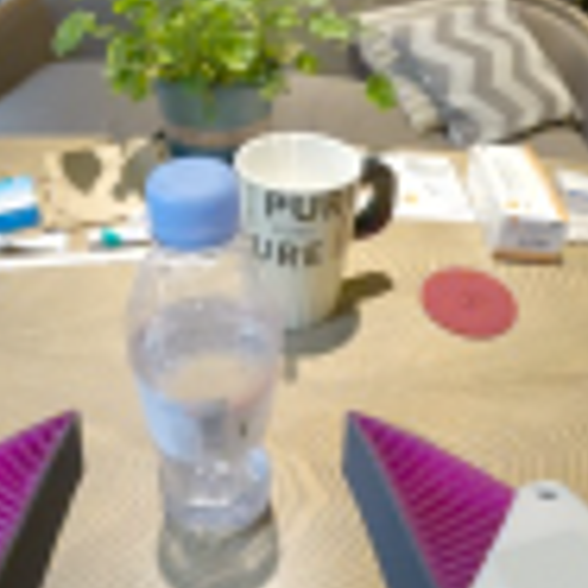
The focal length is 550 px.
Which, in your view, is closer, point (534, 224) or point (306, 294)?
point (306, 294)

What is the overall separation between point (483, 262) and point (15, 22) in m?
1.415

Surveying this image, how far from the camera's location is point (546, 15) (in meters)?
1.331

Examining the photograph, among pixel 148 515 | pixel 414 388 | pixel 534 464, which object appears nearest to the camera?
pixel 148 515

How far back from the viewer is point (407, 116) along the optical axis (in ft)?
4.301

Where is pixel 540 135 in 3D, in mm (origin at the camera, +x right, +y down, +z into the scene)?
(639, -373, 1264)

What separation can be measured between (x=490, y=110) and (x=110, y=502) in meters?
1.231

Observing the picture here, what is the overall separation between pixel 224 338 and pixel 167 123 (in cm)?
46.4

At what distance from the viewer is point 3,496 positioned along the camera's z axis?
0.329 ft

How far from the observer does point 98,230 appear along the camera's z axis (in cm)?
50.8

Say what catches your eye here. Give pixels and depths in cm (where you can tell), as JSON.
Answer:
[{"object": "potted plant", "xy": [205, 9], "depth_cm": 50.3}, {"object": "white mug", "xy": [306, 211], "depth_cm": 35.9}, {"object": "wooden table", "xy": [584, 395], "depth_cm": 38.8}, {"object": "clear water bottle", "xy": [211, 407]}]

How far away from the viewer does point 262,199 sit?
360mm

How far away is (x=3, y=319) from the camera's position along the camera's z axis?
41.7 centimetres

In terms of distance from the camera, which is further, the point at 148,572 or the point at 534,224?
the point at 534,224

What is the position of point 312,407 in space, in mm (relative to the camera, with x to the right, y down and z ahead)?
(14, 79, 379)

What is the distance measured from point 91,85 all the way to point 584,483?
1414 millimetres

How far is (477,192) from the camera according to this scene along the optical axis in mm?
579

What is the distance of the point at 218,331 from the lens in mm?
186
